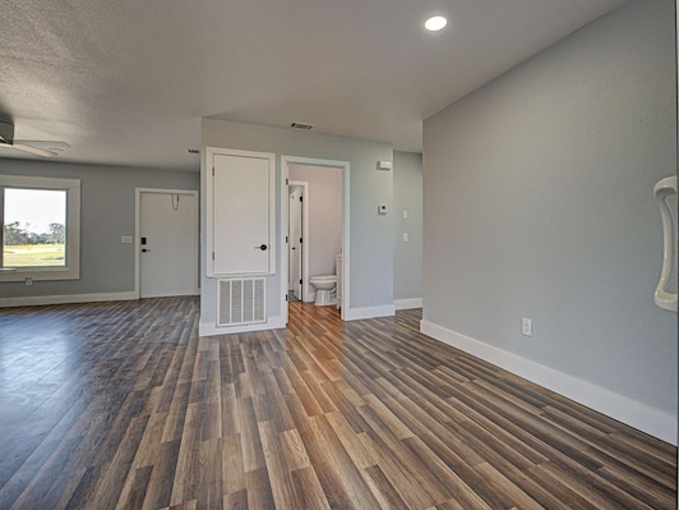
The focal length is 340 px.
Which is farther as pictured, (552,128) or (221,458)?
(552,128)

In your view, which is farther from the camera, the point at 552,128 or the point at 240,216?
the point at 240,216

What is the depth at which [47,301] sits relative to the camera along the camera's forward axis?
5940mm

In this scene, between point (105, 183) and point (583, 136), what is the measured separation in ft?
22.8

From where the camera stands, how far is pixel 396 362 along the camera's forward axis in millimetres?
2847

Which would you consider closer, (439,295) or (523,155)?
(523,155)

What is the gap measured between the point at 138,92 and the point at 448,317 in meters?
3.51

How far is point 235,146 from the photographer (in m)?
3.91

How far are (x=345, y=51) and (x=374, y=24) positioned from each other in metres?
0.36

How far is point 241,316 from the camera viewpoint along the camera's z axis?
401 cm

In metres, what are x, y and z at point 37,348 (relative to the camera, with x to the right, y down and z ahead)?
(-2.87, 0.89, 3.52)

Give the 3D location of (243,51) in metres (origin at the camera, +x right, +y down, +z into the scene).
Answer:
(-0.66, -1.42, 2.45)

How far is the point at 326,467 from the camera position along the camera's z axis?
1.55m

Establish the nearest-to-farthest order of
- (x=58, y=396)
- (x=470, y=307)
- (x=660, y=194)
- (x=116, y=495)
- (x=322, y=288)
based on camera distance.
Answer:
(x=660, y=194) → (x=116, y=495) → (x=58, y=396) → (x=470, y=307) → (x=322, y=288)

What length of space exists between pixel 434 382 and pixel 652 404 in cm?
121

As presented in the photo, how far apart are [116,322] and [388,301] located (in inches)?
138

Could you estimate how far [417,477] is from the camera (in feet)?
4.75

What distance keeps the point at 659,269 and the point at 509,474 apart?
4.22 ft

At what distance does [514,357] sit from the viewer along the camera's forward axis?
2493 millimetres

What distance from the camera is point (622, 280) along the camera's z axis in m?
1.83

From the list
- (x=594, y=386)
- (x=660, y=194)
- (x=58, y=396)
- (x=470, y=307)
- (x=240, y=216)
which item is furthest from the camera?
(x=240, y=216)

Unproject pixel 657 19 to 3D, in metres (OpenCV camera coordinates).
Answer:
(1.65, -1.21, 1.64)

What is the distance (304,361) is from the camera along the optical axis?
2957 mm
